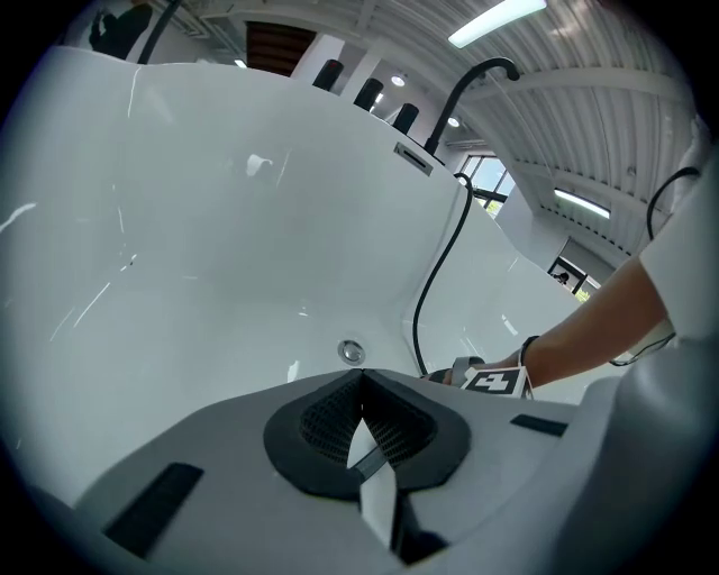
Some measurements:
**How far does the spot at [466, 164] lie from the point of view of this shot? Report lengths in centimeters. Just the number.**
608.0

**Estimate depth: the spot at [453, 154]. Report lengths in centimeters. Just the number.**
642.5

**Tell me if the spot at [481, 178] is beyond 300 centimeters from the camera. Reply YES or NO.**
YES

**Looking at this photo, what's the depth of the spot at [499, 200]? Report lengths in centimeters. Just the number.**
477.0

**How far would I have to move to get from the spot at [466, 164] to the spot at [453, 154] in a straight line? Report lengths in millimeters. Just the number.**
955

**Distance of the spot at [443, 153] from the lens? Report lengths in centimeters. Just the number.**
678.8

